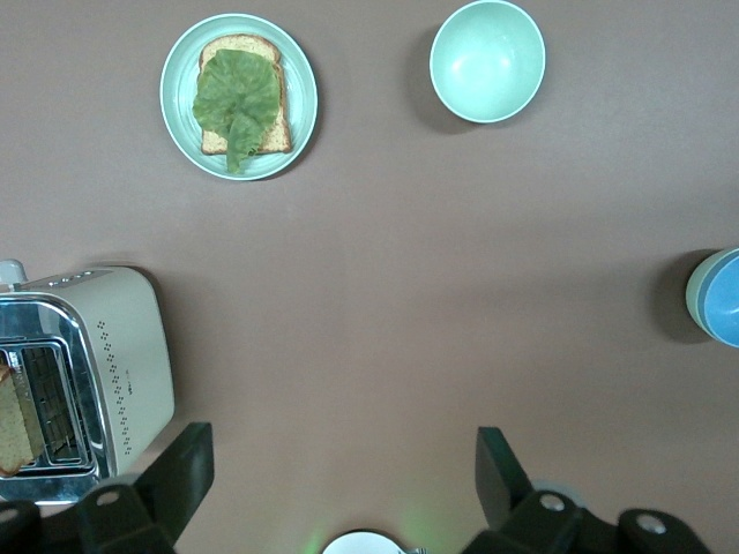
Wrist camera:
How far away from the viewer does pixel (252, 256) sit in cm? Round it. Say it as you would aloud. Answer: Sixty-three centimetres.
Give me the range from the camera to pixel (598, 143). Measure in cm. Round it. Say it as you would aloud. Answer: Fifty-nine centimetres.
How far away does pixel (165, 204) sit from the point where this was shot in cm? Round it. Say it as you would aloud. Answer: Sixty-one centimetres.
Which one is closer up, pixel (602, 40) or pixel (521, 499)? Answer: Pixel (521, 499).
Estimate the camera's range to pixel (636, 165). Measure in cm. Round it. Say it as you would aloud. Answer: Sixty centimetres.
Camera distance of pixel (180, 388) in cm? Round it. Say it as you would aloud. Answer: Sixty-seven centimetres.
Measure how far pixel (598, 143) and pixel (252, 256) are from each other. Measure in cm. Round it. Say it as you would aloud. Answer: Forty-nine centimetres.
